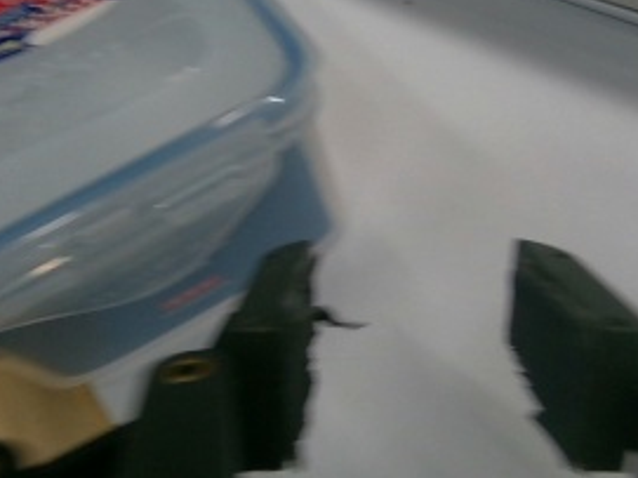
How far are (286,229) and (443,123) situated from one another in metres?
0.08

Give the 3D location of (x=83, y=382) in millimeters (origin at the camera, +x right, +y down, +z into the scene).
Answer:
(-75, 46, 170)

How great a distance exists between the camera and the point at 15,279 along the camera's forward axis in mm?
116

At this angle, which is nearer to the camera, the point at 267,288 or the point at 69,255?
the point at 267,288

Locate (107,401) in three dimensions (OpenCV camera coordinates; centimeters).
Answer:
(-6.7, 5.2, 17.0)

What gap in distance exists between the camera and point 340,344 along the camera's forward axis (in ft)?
0.52

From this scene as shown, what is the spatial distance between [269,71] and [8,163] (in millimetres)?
65

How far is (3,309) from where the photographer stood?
0.388ft

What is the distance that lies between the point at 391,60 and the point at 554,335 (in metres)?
0.18

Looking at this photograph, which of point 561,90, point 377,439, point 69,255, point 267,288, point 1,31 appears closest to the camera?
point 267,288

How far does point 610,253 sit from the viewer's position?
0.15m

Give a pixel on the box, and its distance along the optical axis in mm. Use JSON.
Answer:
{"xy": [48, 147], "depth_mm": 129}

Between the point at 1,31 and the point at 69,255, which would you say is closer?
the point at 69,255

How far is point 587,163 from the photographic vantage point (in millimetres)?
171

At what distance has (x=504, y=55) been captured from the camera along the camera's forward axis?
0.689ft

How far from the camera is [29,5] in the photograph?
0.562 feet

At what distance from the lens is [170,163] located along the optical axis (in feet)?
0.38

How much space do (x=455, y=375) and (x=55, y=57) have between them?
144 mm
